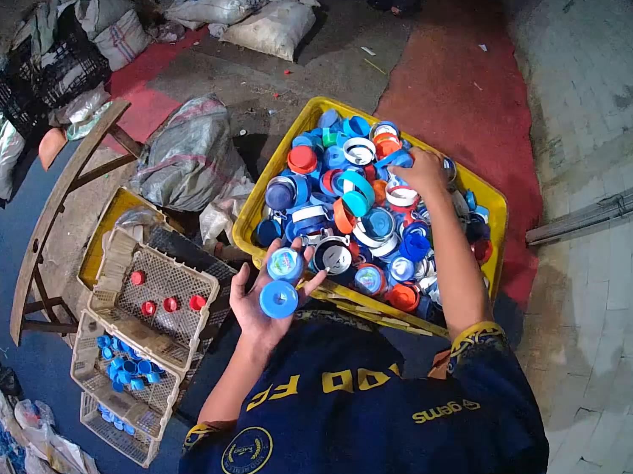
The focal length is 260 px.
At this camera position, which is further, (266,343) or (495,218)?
(495,218)

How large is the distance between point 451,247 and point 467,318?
0.120 m

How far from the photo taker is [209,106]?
1.181 meters

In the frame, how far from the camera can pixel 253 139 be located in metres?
2.095

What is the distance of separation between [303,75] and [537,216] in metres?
2.245

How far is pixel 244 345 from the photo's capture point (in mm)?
367

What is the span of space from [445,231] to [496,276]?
0.307 m

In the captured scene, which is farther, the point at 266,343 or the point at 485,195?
the point at 485,195

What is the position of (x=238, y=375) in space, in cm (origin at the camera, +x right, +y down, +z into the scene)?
(-12.3, 21.8, 35.5)

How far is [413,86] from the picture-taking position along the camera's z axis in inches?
77.41

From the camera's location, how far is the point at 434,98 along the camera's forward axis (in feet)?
6.359

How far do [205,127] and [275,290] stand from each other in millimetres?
1102

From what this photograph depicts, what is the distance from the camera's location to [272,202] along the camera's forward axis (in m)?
0.508

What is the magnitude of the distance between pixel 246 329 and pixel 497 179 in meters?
2.257

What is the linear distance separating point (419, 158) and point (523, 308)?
1.878 m

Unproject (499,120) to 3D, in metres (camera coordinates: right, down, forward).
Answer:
(1.824, -1.174, 1.919)

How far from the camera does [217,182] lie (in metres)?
1.244

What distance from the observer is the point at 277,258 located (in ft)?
1.366

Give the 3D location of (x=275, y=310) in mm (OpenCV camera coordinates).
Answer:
(-62, 110, 379)

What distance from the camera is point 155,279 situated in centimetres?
89.5
